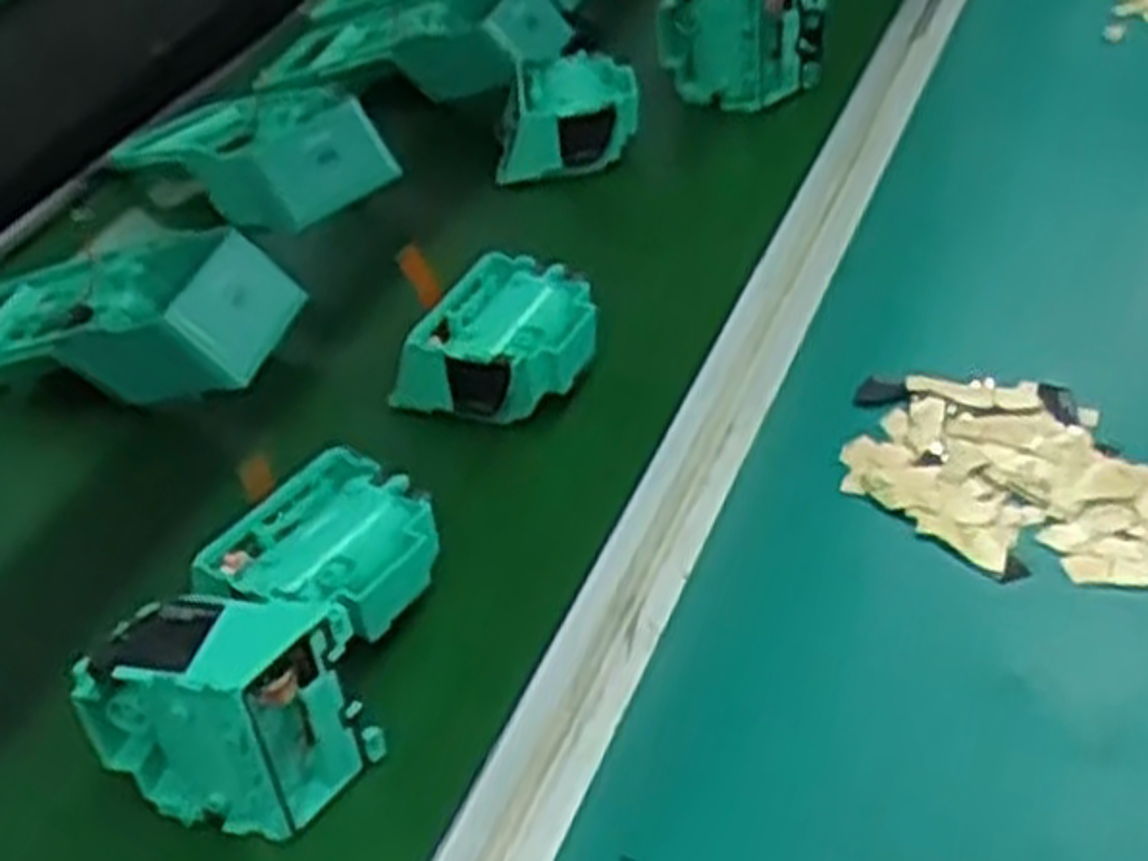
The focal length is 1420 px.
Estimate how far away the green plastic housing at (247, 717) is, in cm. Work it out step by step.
Endpoints: (83, 728), (382, 728)
True size ≈ 9.4 cm
Size in the image = 382 − 83 = 299 px
Depth = focal length × true size ÷ size in the image = 1420 × 9.4 ÷ 299 = 44.6 cm
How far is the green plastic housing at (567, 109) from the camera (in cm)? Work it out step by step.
Endpoints: (502, 118), (639, 117)
True size ≈ 7.5 cm
Size in the image = √((639 − 502)² + (118 − 117)²) = 137 px
Depth = focal length × true size ÷ size in the image = 1420 × 7.5 ÷ 137 = 77.7 cm
